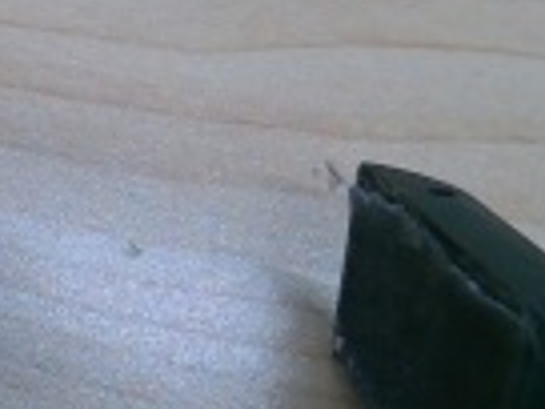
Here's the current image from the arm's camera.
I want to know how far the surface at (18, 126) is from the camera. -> Around 11.8 centimeters.
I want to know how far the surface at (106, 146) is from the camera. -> Around 12.0 centimeters.
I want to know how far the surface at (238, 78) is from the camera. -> Around 13.1 centimeters.
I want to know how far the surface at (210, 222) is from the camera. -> Around 11.8 centimeters.
